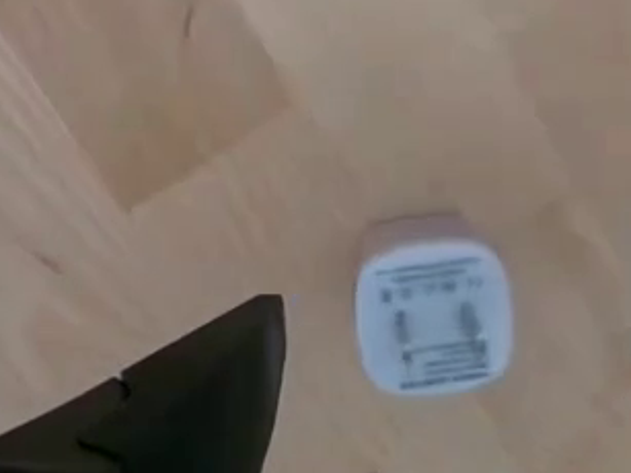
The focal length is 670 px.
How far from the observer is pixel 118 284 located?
0.163 meters

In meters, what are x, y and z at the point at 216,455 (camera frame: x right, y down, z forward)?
(-0.011, 0.026, 0.081)

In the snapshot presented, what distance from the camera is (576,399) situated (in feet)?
0.531

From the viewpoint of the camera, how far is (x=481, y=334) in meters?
0.123

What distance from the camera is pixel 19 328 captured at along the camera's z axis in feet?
0.549

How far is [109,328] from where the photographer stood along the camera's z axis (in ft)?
0.544

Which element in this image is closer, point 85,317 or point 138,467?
point 138,467

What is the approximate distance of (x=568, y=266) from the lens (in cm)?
15.4

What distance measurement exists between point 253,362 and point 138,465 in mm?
29

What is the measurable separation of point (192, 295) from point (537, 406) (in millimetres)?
89

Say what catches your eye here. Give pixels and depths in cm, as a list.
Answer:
- small purple-and-white plug adapter (436, 325): 12.3 cm

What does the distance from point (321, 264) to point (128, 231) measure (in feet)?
0.148

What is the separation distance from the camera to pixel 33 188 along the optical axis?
0.522ft

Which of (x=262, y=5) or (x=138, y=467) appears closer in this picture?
(x=138, y=467)

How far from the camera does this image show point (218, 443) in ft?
0.268

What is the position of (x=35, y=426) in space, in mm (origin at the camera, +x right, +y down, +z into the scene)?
(-26, 18, 68)

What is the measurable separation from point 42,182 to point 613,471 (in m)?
0.157

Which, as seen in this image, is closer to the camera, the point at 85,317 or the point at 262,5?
the point at 262,5
